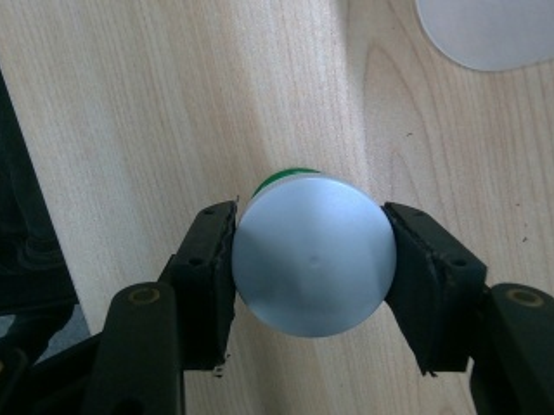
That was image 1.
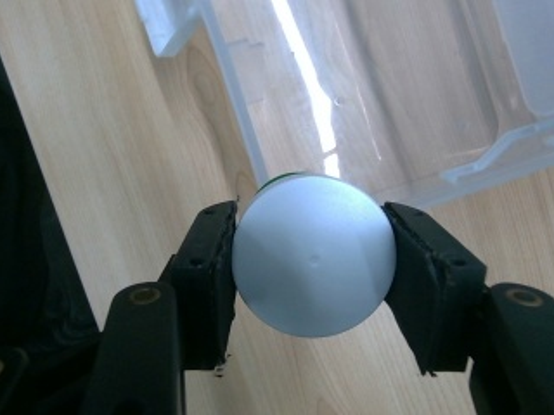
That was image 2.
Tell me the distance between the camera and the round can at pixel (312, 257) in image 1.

The camera is 8.6 cm from the round can at pixel (312, 257) in image 1.

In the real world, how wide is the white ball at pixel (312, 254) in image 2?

Approximately 3.9 cm.

